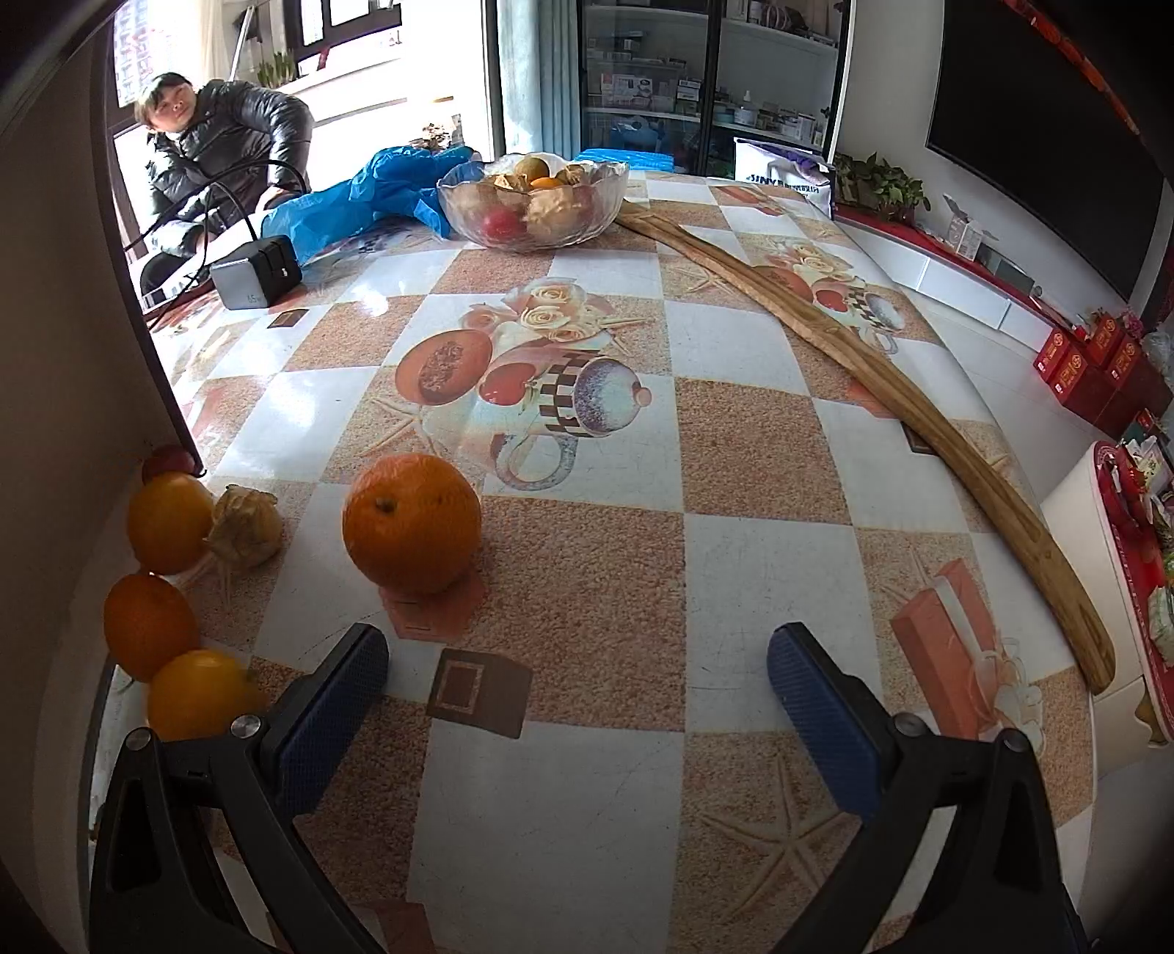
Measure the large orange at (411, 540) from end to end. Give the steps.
Real size: about 3.6 cm
Opposite edges: (411, 453), (411, 594)
Apparent size = 594 - 453 = 141 px
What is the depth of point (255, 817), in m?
0.040
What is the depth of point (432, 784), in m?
0.089
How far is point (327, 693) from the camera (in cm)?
7.5
